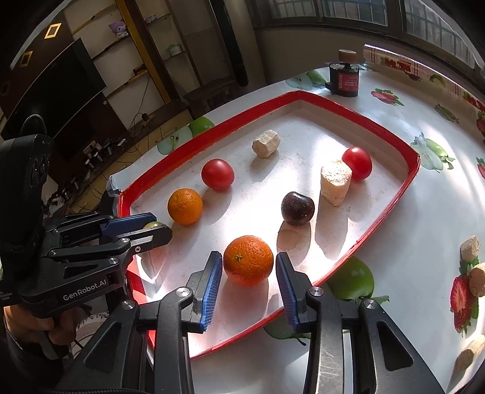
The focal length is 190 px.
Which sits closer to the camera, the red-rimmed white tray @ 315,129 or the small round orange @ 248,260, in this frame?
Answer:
That would be the small round orange.
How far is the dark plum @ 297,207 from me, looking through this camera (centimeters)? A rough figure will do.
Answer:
The camera is 14 cm from the dark plum @ 297,207.
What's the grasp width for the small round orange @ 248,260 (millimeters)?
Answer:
I'd say 34 mm.
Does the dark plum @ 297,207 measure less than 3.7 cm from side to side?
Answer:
Yes
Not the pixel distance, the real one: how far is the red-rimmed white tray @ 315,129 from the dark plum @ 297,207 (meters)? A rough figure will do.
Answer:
Estimated: 0.14 m.
